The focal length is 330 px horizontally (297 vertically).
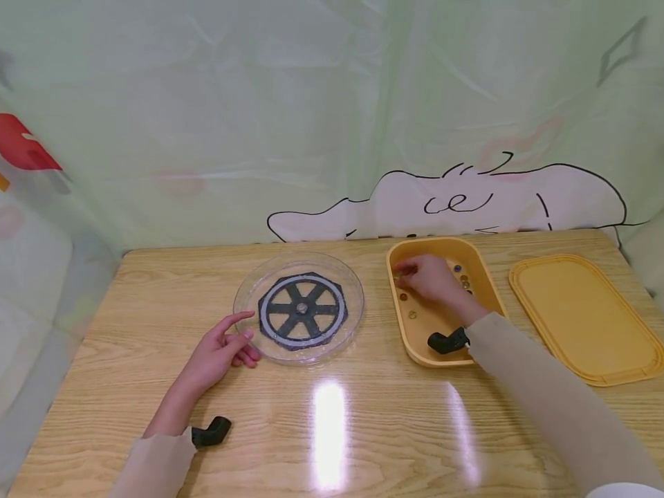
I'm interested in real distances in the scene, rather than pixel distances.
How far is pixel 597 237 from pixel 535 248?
0.453ft

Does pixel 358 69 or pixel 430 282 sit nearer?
pixel 358 69

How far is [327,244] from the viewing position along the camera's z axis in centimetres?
70.2

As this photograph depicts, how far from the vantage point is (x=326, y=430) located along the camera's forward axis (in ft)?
1.568

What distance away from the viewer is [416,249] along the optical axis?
0.598 metres

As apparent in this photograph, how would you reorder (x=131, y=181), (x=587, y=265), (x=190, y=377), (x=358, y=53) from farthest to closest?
(x=587, y=265)
(x=131, y=181)
(x=190, y=377)
(x=358, y=53)

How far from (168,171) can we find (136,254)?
30.0cm

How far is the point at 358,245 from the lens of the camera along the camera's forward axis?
0.692 metres

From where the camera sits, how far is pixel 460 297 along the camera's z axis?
0.481 meters

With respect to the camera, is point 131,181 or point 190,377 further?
point 131,181

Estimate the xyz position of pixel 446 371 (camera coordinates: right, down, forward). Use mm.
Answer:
(180, 212, 514)

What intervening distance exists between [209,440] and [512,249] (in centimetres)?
63.0

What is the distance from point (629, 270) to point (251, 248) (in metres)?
0.736

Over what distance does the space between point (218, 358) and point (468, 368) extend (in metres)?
0.383

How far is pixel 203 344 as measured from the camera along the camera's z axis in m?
0.513

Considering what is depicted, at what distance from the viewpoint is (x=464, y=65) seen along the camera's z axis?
36.4 cm

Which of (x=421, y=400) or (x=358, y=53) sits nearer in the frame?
(x=358, y=53)

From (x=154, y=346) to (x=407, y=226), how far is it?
524 mm

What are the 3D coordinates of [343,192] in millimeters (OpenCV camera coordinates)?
(20, -105, 552)

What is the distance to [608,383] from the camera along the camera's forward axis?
1.587 feet

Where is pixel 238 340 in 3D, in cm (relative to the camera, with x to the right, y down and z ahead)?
(-14.4, 15.8, 51.6)

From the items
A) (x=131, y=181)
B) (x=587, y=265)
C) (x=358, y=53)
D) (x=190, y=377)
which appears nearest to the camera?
(x=358, y=53)

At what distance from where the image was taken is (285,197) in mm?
581
